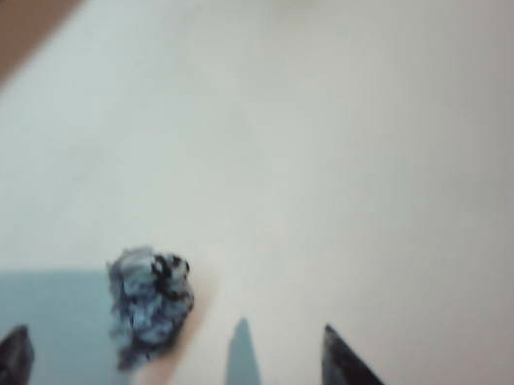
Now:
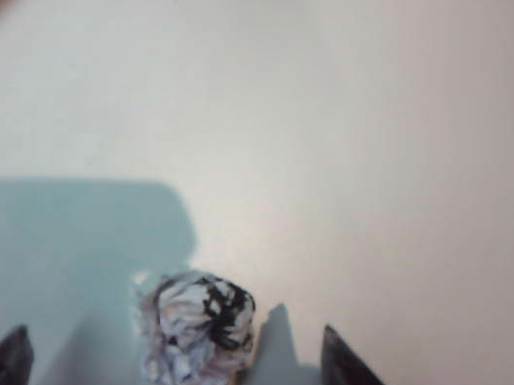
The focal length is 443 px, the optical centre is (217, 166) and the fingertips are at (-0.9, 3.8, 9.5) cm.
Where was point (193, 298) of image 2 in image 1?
[144, 263]
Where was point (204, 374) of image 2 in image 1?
[154, 321]
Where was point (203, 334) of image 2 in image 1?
[153, 291]
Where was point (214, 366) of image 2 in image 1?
[162, 315]
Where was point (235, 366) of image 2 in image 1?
[178, 316]
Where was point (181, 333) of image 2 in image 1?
[138, 292]
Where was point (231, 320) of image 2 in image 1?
[169, 275]
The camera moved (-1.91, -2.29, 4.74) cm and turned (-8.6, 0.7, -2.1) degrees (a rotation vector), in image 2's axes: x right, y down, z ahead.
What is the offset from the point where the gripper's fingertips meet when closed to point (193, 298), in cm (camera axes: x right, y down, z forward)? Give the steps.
Same point in image 1: (144, 263)
Lens distortion: small
Without the rotation = (144, 263) rotated by (8.6, -0.7, 2.1) degrees = (138, 192)
Shift in y = 192 - 298 = -106 px
Pixels from centre = 192 - 166 = 26 px
Depth = (focal length * move down - pixels from centre * move ahead) / shift = (443 * (-2.29) - 26 * 4.74) / (-106) = (-1014.47 - 123.24) / (-106) = -1137.71 / (-106) = 10.7 cm
Right of the camera = (x - centre x) * depth / focal length = (193 - 217) * 10.7 / 443 = -0.6 cm
Down from the camera = (y - centre y) * depth / focal length = (298 - 166) * 10.7 / 443 = 3.2 cm
From the fingertips = (right, down, depth) - fingertips = (-0.6, 3.2, 10.7) - (-0.9, 3.8, 9.5) = (0.3, -0.6, 1.2) cm
Between the fingers? maybe
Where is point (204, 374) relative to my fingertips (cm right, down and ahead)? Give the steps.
Same point in image 1: (154, 321)
Lens distortion: small
Without the rotation = (154, 321) rotated by (8.6, -0.7, 2.1) degrees = (147, 247)
Shift in y = 247 - 374 = -127 px
Pixels from centre = 247 - 166 = 81 px
Depth = (focal length * move down - pixels from centre * move ahead) / shift = (443 * (-2.29) - 81 * 4.74) / (-127) = (-1014.47 - 383.94) / (-127) = -1398.41 / (-127) = 11.0 cm
Right of the camera = (x - centre x) * depth / focal length = (204 - 217) * 11.0 / 443 = -0.3 cm
Down from the camera = (y - centre y) * depth / focal length = (374 - 166) * 11.0 / 443 = 5.2 cm
From the fingertips = (right, down, depth) - fingertips = (-0.3, 5.2, 11.0) - (-0.9, 3.8, 9.5) = (0.6, 1.4, 1.5) cm
Between the fingers? no
